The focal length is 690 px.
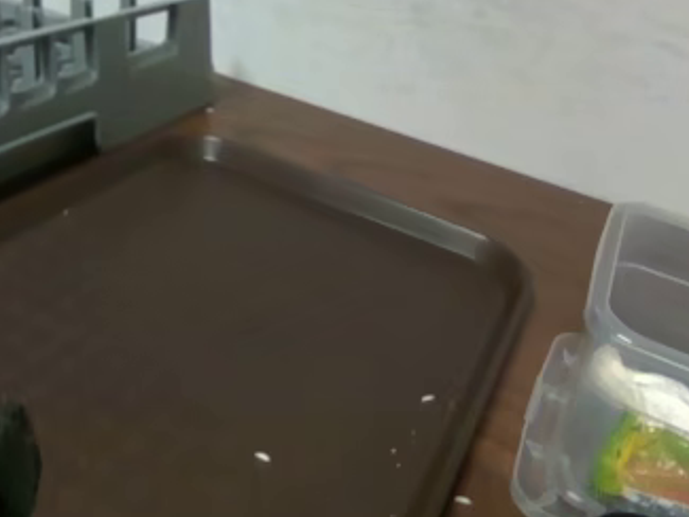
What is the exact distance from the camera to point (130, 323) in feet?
1.206

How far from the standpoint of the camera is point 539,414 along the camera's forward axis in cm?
35.3

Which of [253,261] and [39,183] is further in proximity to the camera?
[39,183]

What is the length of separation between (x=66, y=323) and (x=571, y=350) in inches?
10.87

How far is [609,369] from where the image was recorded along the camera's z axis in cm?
30.5

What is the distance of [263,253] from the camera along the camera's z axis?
1.438ft

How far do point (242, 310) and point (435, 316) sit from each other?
4.48 inches

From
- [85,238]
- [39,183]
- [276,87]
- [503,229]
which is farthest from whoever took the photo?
[276,87]

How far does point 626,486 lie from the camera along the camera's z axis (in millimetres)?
294

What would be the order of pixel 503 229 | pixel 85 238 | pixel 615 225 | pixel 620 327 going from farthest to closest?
1. pixel 503 229
2. pixel 85 238
3. pixel 615 225
4. pixel 620 327

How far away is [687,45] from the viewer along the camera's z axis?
51.2 centimetres

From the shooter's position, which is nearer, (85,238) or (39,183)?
(85,238)

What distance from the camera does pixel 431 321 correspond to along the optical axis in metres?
0.409

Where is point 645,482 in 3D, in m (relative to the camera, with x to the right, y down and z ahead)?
(0.128, 0.095, 0.293)

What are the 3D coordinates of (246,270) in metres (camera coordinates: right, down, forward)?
(-0.059, 0.007, 0.423)

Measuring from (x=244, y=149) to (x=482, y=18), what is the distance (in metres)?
0.231

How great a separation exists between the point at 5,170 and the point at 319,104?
0.312 metres

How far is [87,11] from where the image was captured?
57.7 centimetres

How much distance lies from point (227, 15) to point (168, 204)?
284 mm

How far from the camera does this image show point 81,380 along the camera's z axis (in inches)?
12.98

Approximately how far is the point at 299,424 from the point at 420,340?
0.313 ft

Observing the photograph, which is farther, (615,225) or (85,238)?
(85,238)

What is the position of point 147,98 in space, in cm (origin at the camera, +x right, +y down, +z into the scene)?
(-15.6, -12.8, 54.5)
